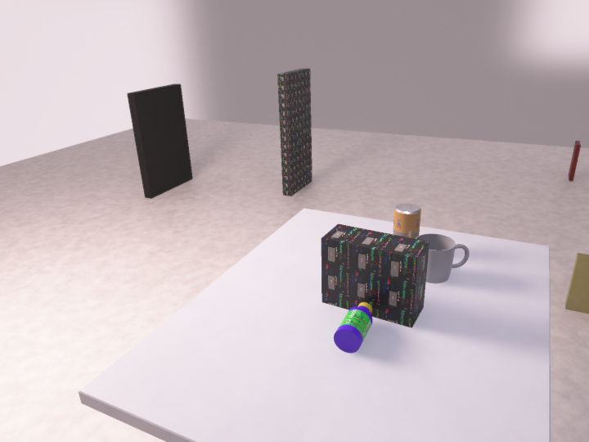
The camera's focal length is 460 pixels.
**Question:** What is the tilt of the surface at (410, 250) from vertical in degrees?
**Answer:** 90

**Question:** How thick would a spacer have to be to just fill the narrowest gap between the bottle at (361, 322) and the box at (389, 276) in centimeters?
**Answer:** 1.3

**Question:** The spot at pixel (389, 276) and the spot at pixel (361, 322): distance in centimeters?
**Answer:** 10.9

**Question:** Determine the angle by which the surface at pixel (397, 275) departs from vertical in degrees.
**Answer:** 0

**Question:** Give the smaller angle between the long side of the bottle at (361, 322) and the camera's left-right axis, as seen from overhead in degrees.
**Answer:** 65

